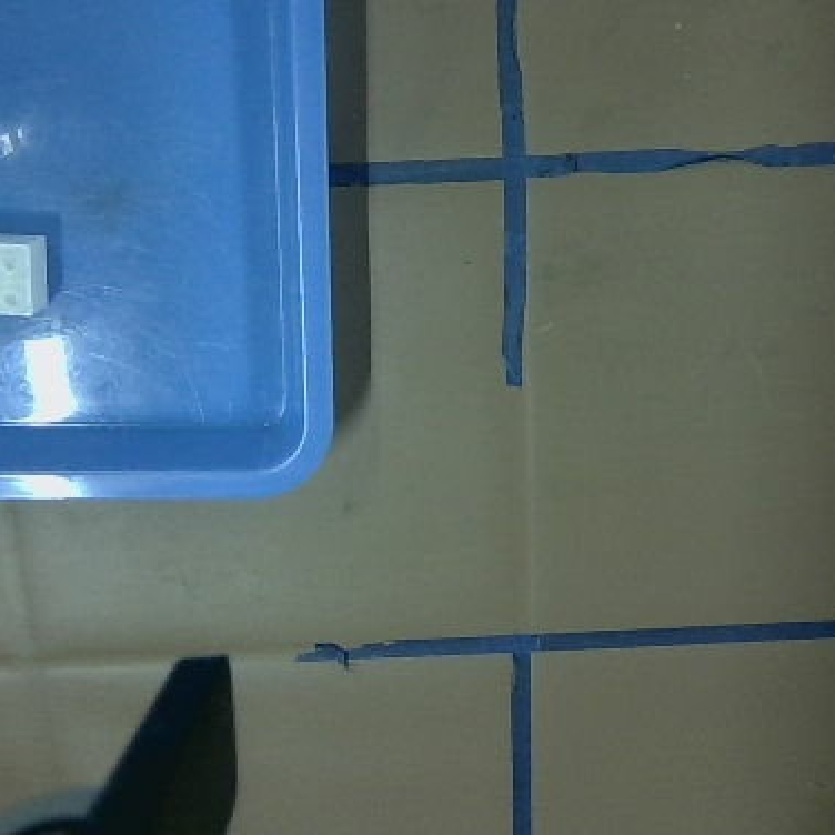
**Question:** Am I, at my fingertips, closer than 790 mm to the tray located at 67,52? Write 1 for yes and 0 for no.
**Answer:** 1

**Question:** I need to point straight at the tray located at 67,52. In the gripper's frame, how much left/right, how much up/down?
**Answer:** 180 mm left and 132 mm up

